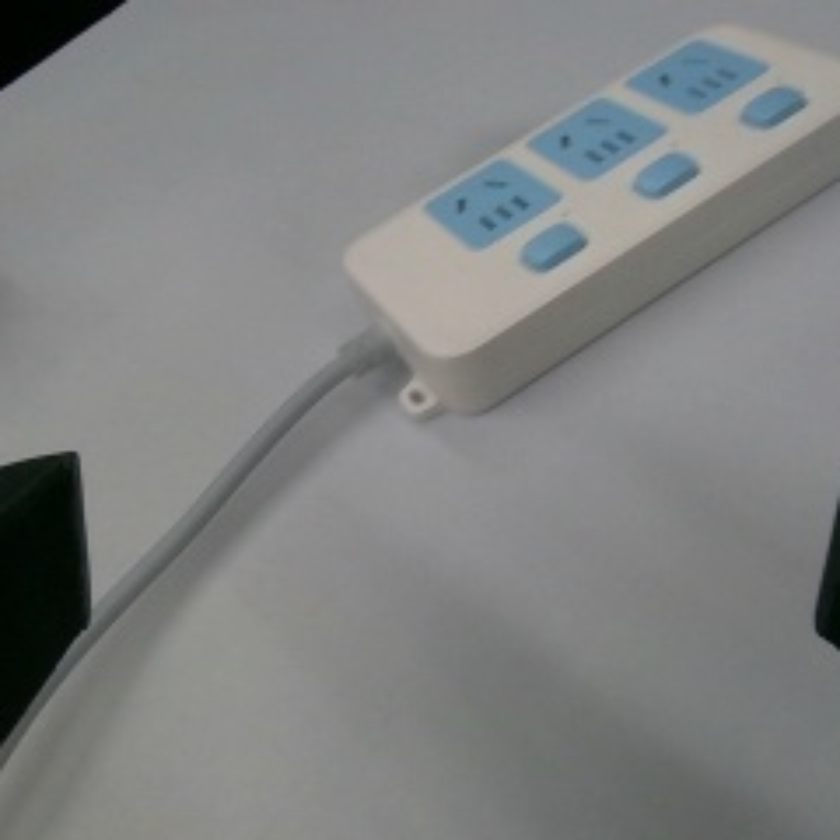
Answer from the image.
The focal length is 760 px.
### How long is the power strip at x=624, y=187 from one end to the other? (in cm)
16.9 centimeters

